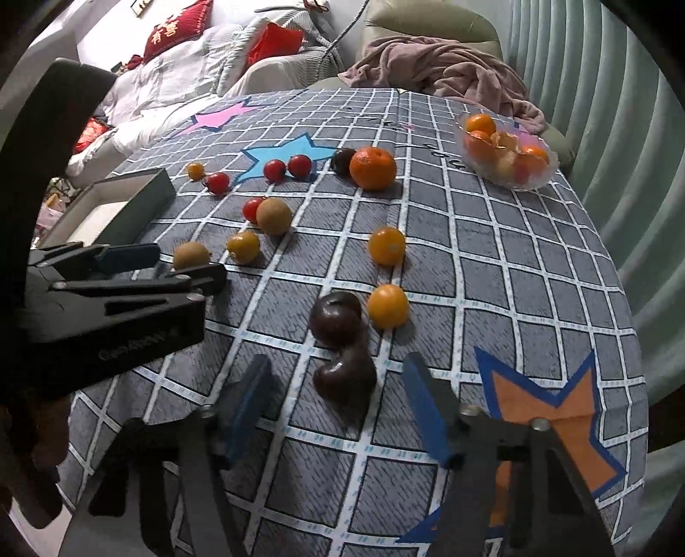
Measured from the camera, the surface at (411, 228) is 177 millimeters away.
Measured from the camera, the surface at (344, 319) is 118 millimeters away.
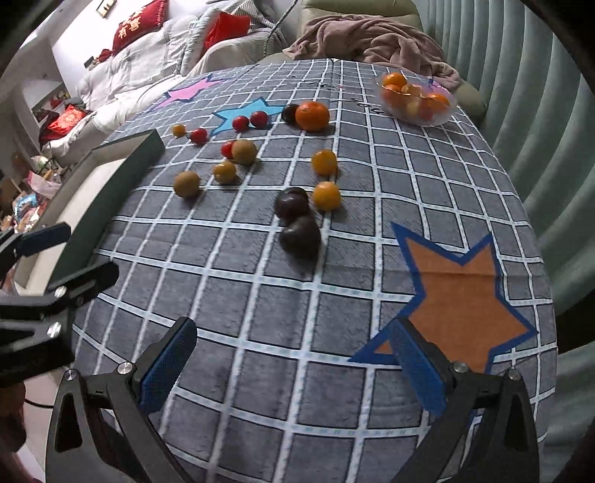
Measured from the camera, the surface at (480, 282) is 128 millimeters away.
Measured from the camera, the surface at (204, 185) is 205 millimeters away.
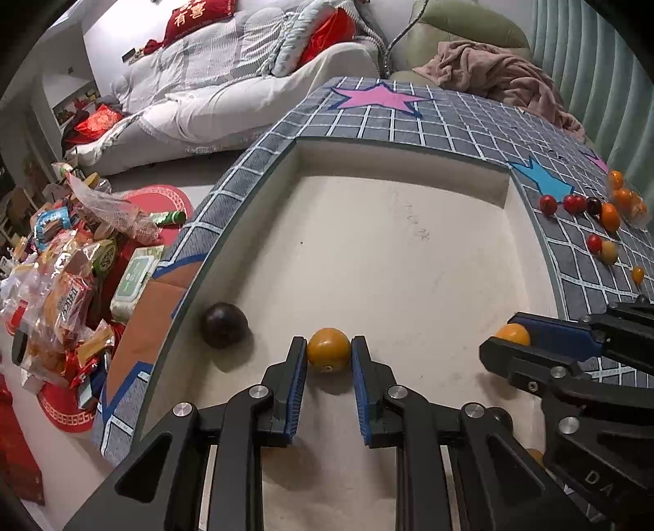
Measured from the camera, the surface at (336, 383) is 120 millimeters away.
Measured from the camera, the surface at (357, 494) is 88 millimeters away.
